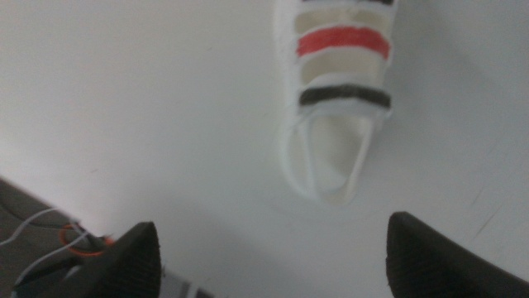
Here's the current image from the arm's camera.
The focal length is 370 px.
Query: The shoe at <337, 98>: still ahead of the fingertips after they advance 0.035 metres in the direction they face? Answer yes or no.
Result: Yes
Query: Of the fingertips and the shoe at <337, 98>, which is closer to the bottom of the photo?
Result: The fingertips
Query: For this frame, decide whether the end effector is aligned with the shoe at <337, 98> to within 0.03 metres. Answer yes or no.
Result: No
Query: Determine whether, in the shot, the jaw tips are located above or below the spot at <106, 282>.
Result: Above
